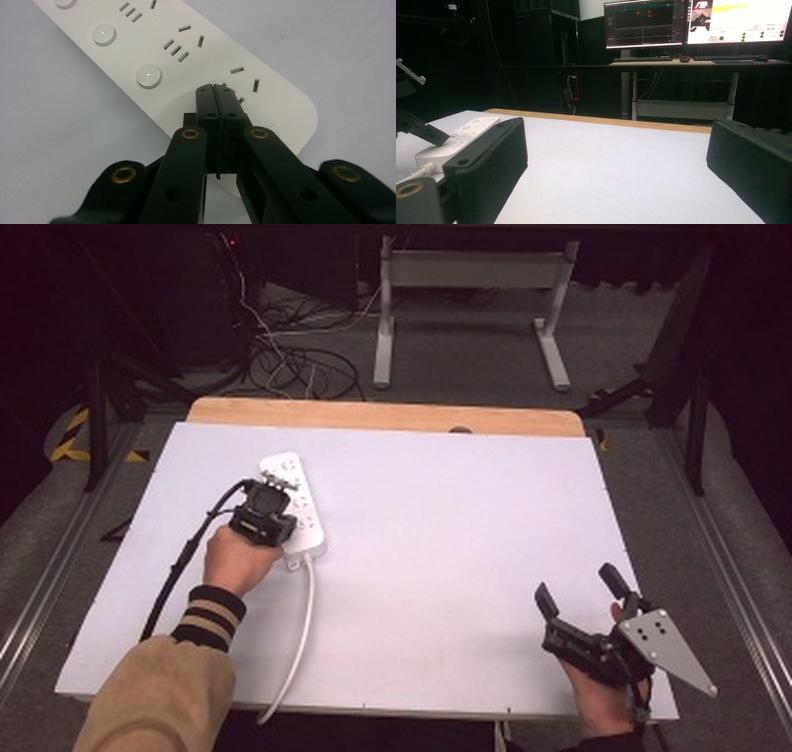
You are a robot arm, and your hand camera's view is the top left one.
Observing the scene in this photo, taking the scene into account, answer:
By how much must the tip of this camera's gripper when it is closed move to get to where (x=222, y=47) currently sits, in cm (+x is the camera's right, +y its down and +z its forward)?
(0.5, -4.1, 1.1)

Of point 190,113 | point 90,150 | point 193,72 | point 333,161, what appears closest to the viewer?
point 333,161

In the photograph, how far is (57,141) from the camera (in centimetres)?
14.7

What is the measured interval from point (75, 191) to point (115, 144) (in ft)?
0.134

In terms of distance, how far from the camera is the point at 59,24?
5.40 inches

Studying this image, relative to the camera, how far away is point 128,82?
0.122 metres

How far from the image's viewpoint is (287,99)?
112 mm

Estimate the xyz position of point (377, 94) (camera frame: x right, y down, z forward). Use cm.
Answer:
(12.3, -1.2, 13.8)

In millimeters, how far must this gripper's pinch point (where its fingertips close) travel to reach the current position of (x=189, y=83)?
25

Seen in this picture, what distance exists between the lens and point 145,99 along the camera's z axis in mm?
119

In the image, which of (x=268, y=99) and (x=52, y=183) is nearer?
(x=268, y=99)

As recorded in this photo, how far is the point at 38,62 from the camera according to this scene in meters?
0.165

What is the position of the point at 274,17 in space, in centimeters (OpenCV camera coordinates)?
(6.1, -7.5, 15.9)

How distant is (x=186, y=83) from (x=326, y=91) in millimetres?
99

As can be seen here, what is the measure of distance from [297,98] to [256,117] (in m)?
0.025

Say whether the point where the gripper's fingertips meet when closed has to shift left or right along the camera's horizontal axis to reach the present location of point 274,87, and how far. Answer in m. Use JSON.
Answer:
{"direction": "right", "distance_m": 0.033}

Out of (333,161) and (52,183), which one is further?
(52,183)

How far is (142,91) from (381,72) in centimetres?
16.4

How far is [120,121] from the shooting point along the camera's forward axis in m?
0.147

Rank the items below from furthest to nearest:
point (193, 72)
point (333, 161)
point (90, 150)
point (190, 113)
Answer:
point (90, 150), point (193, 72), point (190, 113), point (333, 161)

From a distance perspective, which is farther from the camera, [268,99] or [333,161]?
[268,99]

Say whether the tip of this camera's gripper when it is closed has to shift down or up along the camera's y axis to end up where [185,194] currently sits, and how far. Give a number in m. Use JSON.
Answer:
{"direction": "down", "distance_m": 0.019}

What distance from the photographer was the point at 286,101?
0.366 ft

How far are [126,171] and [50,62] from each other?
0.154 m

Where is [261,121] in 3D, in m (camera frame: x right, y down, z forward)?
(0.035, 0.005, 0.110)

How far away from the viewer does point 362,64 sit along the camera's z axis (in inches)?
5.67

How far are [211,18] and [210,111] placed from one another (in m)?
0.109
